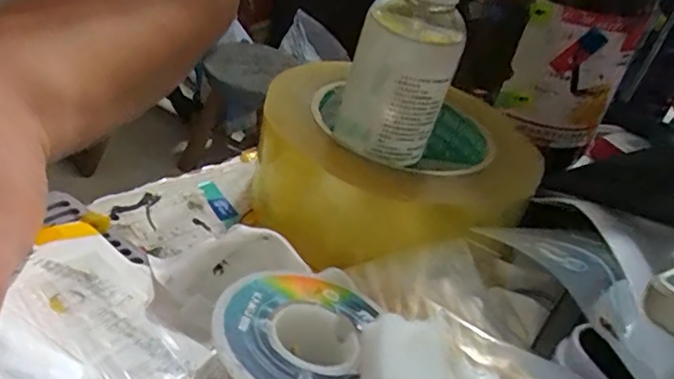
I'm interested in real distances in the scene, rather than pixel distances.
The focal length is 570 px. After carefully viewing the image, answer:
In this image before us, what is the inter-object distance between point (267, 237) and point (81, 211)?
0.277 ft

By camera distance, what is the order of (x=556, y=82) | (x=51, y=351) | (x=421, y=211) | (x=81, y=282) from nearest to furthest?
1. (x=51, y=351)
2. (x=81, y=282)
3. (x=421, y=211)
4. (x=556, y=82)

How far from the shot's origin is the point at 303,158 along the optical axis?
0.698 feet

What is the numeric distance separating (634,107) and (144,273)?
29.6cm

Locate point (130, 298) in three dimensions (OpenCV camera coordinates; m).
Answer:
(-0.066, 0.035, 0.183)

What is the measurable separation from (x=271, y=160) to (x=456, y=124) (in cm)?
9.0

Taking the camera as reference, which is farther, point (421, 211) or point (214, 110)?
point (214, 110)

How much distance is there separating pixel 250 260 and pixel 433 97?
0.294 ft

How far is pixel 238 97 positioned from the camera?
1.480m

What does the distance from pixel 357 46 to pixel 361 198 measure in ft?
0.200

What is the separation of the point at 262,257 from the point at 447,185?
75 mm

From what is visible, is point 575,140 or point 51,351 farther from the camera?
point 575,140

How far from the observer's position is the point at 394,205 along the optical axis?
0.201m

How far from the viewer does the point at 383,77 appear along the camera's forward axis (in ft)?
0.698

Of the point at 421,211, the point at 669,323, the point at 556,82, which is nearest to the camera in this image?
the point at 669,323

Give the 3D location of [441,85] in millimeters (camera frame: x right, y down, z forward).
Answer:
(39, -38, 210)

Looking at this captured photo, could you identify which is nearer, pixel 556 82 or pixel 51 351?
pixel 51 351

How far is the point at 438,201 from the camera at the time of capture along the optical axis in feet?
0.683

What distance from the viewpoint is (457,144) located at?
27.3 cm

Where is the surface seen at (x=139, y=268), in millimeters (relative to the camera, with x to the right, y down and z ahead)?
(-68, 27, 196)

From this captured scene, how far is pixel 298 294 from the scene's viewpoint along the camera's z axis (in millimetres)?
163

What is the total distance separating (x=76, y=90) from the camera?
23.8cm

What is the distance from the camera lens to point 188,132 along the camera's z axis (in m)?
1.544
